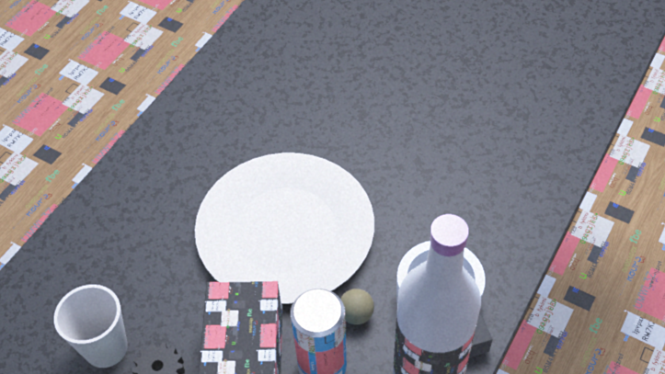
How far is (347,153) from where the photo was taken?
3.749 ft

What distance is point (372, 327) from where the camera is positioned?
99.9 centimetres

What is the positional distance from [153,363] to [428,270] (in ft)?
1.203

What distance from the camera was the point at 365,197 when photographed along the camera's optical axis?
108.3 centimetres

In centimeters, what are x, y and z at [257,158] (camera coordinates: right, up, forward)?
(-9.5, 3.6, 112.2)

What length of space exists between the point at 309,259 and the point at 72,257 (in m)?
0.284

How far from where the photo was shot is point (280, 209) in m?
1.090

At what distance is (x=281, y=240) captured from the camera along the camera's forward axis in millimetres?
1065

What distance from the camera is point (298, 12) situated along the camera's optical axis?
129.6 centimetres

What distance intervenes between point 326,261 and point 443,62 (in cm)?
36.0

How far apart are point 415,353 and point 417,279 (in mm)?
92

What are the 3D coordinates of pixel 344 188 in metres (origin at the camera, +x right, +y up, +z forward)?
(0.015, -0.002, 1.095)

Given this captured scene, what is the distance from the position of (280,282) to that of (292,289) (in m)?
0.019

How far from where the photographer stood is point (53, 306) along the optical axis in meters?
1.026

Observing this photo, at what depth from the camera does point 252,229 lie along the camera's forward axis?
1075mm

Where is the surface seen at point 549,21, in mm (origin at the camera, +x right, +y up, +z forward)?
(313, 239, 1272)

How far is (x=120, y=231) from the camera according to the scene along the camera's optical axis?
1.084 metres
